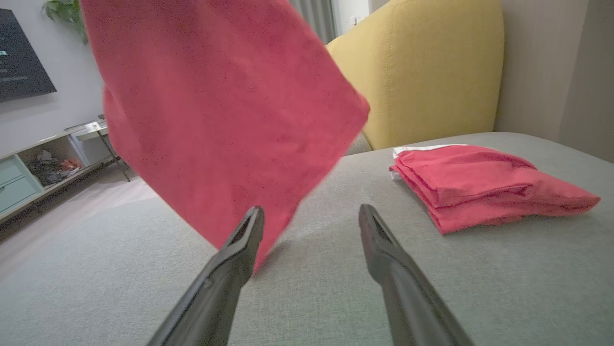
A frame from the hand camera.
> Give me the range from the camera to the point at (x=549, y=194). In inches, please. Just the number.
8.8
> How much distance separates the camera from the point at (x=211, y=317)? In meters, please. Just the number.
0.061
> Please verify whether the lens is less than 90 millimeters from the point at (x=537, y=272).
No
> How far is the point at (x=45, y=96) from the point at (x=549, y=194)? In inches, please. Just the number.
135.5
